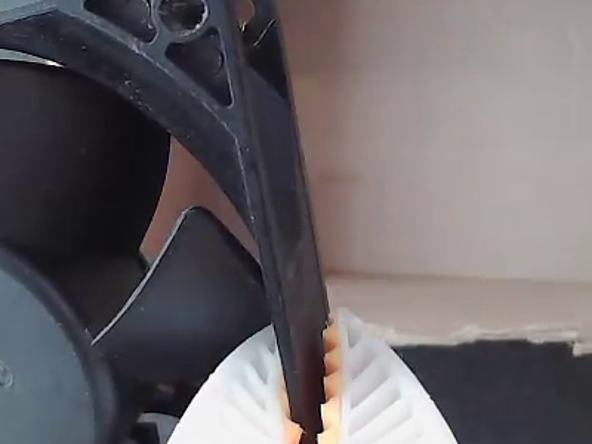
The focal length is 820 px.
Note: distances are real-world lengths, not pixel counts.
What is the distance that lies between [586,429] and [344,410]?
17.6cm

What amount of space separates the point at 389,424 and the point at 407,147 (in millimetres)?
176

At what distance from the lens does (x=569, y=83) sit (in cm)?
25.9

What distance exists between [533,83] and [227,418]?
0.617ft

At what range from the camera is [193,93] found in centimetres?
11.1

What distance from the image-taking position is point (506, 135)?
0.268m

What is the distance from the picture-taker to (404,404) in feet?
0.393

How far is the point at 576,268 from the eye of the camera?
0.851 feet

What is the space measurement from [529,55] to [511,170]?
1.58 inches

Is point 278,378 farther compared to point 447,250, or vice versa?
point 447,250

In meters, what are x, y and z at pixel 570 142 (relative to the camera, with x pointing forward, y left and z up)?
(0.259, -0.092, 0.026)

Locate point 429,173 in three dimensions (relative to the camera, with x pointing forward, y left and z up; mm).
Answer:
(279, -46, 16)

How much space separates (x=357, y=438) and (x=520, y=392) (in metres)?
0.174

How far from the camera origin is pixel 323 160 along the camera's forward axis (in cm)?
29.3

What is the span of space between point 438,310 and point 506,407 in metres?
0.059

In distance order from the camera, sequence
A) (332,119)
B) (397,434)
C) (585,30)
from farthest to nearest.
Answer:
(332,119)
(585,30)
(397,434)

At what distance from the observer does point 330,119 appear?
0.958ft

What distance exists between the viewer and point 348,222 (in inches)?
11.43

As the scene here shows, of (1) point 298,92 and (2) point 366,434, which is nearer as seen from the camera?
(2) point 366,434

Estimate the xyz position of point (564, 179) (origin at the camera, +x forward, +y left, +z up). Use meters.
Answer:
(0.261, -0.090, 0.014)

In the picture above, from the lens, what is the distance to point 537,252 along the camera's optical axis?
0.265 m

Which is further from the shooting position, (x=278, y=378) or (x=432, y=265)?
(x=432, y=265)

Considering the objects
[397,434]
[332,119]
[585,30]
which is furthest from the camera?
[332,119]
